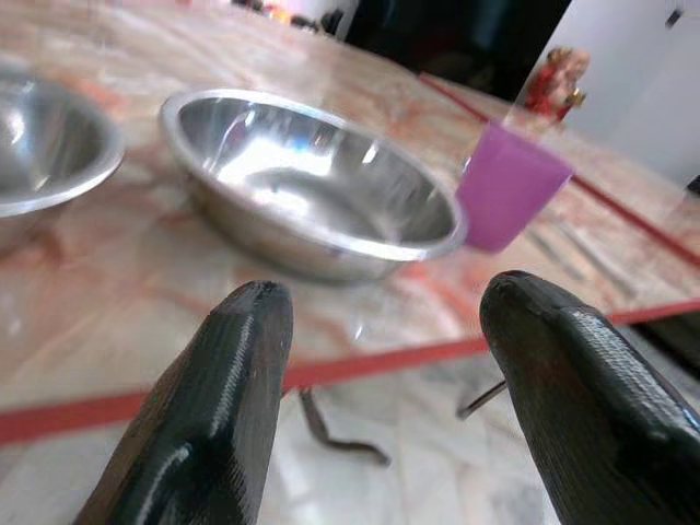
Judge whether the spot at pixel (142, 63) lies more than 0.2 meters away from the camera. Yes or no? yes
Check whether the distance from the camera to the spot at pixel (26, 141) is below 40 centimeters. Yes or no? yes
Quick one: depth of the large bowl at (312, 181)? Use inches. Roughly 11.1 inches from the viewpoint.
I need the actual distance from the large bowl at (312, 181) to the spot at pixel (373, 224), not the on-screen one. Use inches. approx 1.9 inches
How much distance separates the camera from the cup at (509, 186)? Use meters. It's 0.301 meters away.
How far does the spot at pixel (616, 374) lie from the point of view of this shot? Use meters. That's 0.061 meters.
